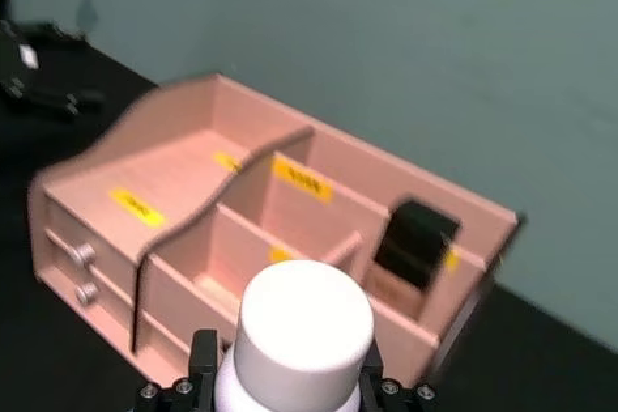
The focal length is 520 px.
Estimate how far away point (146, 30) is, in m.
0.766
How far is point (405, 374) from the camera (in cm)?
28.4
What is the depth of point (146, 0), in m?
0.746
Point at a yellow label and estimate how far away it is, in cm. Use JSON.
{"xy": [305, 179], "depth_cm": 36.2}
